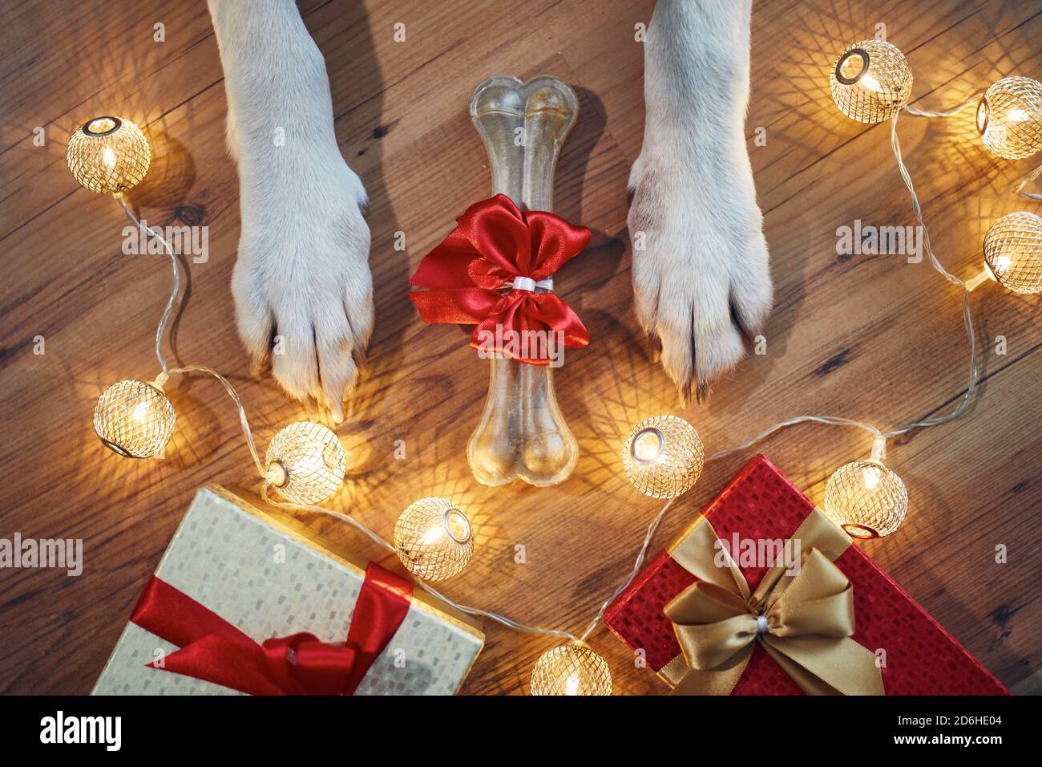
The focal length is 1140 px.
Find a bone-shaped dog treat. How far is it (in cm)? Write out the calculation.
Position in the image: (530, 184)
Opposite edges: (523, 85), (523, 479)
Size in the image = 479 − 85 = 394 px
True size ≈ 20.3 cm
Distance from the camera = focal length × true size ÷ size in the image = 1140 × 20.3 ÷ 394 = 58.7 cm
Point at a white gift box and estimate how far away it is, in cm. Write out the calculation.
Position in the image: (285, 604)
Opposite edges: (157, 576), (482, 642)
Size in the image = √((482 − 157)² + (642 − 576)²) = 332 px
True size ≈ 16.1 cm
Distance from the camera = focal length × true size ÷ size in the image = 1140 × 16.1 ÷ 332 = 55.3 cm
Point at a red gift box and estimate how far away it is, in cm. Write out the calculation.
Position in the image: (874, 602)
Opposite edges: (652, 562), (1007, 693)
Size in the image = √((1007 − 652)² + (693 − 562)²) = 378 px
True size ≈ 18.7 cm
Distance from the camera = focal length × true size ÷ size in the image = 1140 × 18.7 ÷ 378 = 56.4 cm
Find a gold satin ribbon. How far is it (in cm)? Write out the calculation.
Position in the image: (784, 610)
Opposite edges: (667, 606), (874, 653)
Size in the image = √((874 − 667)² + (653 − 606)²) = 212 px
True size ≈ 10.2 cm
Distance from the camera = focal length × true size ÷ size in the image = 1140 × 10.2 ÷ 212 = 54.8 cm
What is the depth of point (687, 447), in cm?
56.2
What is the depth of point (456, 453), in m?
0.606
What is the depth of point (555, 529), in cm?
60.2
